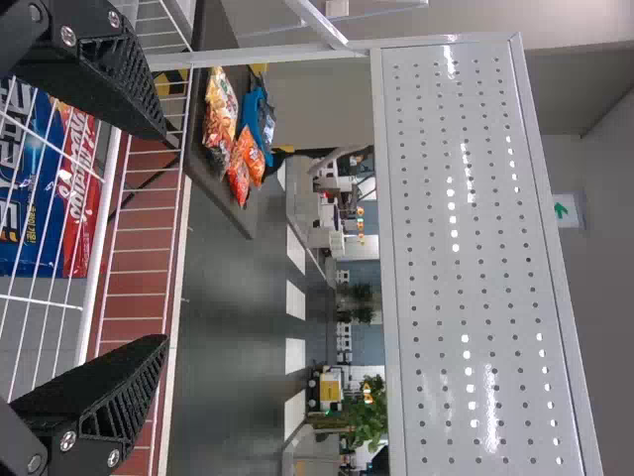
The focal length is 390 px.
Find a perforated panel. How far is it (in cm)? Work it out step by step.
Location: (466, 248)
Endpoints: (381, 266), (560, 254)
Size in the image = √((560 − 381)² + (266 − 254)²) = 179 px
Actual size ≈ 19.1 cm
Distance from the camera = focal length × actual size / size in the image = 390 × 19.1 / 179 = 41.6 cm
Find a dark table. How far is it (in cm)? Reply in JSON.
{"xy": [213, 188], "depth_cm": 133.1}
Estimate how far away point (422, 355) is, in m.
0.400
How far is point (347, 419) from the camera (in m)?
7.115
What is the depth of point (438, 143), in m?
0.462
